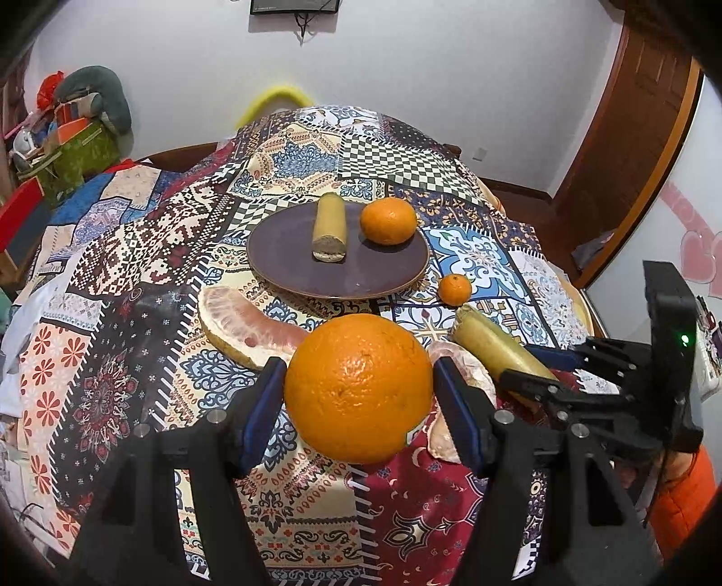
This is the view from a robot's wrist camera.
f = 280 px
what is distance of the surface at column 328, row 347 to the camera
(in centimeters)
Roughly 10.2 centimeters.
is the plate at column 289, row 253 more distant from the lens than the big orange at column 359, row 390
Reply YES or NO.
YES.
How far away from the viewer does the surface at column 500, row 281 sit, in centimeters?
Roughly 29.9 centimeters.
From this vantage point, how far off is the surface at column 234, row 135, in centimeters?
Roughly 59.6 centimeters.
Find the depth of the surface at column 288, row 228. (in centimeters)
Roughly 31.0 centimeters.
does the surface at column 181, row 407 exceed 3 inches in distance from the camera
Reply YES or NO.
YES.
